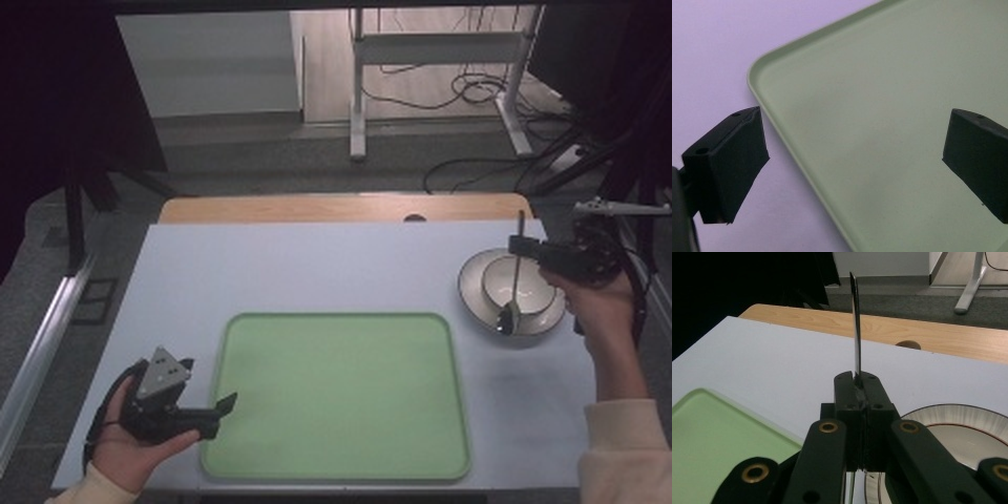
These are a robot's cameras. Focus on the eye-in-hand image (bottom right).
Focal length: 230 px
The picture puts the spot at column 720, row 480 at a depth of 12.6 inches.
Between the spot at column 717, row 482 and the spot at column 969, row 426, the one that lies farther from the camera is the spot at column 717, row 482.
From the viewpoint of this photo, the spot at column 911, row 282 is 65.7 inches away.
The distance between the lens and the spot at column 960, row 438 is 9.2 inches.
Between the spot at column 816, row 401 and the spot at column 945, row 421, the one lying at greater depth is the spot at column 816, row 401.
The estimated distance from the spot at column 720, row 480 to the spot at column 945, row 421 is 12.3 inches.
